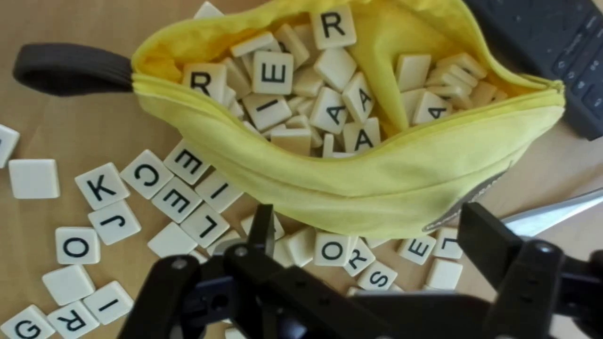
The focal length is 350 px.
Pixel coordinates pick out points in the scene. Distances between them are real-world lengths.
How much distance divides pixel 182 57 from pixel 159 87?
23mm

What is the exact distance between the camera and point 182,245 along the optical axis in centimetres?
18.5

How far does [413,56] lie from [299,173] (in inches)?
3.53

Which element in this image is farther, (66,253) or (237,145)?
(66,253)

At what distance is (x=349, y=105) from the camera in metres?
0.167

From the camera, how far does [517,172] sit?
215mm

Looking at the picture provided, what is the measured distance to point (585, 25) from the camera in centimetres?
17.9

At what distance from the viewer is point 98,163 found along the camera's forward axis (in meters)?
0.171

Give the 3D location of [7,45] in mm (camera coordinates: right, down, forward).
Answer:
(-131, -56, 154)

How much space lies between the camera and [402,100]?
0.584 feet

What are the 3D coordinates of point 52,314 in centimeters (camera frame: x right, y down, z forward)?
(-13.2, 7.5, 18.2)

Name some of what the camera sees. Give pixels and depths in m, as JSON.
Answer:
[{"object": "yellow bag", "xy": [357, 188], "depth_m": 0.148}, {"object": "metal utensil", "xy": [550, 216], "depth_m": 0.223}]

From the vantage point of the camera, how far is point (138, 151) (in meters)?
0.174

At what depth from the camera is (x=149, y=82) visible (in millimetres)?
127

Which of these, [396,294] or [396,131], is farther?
[396,131]

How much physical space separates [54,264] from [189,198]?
0.254 ft

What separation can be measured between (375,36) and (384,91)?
0.084ft
